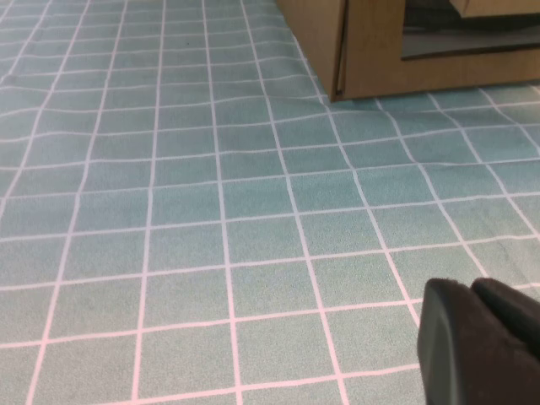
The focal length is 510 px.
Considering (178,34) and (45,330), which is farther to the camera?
(178,34)

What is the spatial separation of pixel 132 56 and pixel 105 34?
79 millimetres

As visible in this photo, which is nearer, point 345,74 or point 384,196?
point 384,196

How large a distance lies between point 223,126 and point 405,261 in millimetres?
197

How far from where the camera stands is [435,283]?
9.9 centimetres

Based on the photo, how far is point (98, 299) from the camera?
287 mm

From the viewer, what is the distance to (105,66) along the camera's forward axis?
1.712ft

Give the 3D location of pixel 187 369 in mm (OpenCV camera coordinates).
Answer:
(-39, 79, 253)

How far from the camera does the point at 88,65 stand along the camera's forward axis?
525mm

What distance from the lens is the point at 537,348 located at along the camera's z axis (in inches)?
3.21

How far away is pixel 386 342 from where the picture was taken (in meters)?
0.262

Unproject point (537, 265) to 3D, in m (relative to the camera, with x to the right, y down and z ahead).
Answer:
(0.157, 0.034, 0.300)

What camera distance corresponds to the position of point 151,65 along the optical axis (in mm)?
521

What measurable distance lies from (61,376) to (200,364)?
0.220 feet

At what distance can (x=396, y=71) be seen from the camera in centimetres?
43.3

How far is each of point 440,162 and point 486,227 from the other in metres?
0.072

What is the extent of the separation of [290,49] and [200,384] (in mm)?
395

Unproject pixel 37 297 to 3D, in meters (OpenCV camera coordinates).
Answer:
(-0.128, 0.050, 0.290)

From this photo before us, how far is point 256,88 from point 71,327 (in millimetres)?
286

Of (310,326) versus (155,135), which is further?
(155,135)

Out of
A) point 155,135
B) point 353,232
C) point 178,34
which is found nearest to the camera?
point 353,232

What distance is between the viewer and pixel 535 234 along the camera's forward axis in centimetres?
32.0

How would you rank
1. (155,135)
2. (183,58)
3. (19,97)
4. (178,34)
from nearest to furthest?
(155,135) → (19,97) → (183,58) → (178,34)
